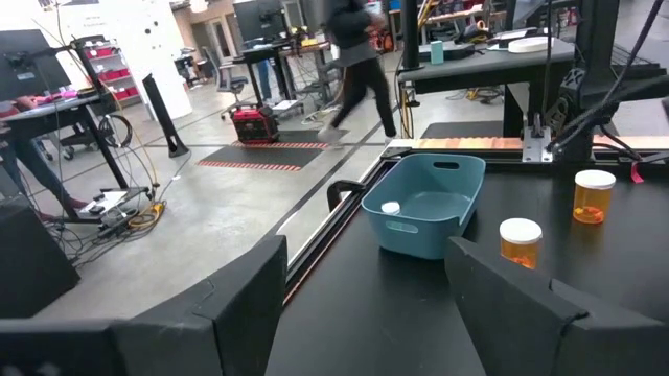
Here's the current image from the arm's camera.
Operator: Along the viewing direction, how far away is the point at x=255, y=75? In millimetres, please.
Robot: 3953 mm.
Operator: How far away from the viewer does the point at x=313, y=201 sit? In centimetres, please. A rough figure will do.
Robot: 238 cm.
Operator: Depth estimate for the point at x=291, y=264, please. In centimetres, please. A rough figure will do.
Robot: 52 cm.
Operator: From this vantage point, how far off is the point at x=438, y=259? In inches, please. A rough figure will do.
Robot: 19 in.
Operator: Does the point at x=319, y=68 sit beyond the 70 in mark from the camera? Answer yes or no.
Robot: Yes.
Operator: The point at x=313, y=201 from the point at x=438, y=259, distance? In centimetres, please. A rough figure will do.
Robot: 193 cm.
